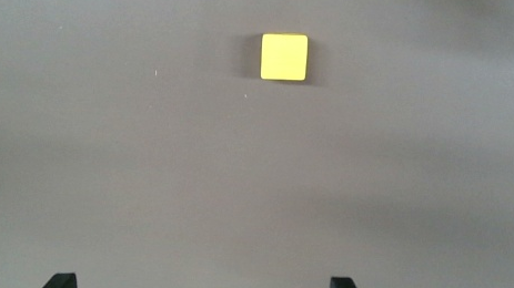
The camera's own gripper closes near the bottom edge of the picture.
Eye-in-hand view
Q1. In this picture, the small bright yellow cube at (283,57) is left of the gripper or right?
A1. To line up with the small bright yellow cube at (283,57), the gripper must shift right.

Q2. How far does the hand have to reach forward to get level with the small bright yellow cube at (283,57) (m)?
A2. The small bright yellow cube at (283,57) lies ahead of the gripper tips, along the gripper axis, by 0.328 meters.

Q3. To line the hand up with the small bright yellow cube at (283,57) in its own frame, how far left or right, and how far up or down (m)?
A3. The alignment correction needed for the small bright yellow cube at (283,57) in gripper coordinates is 0.067 meters to the right and 0.105 meters up.

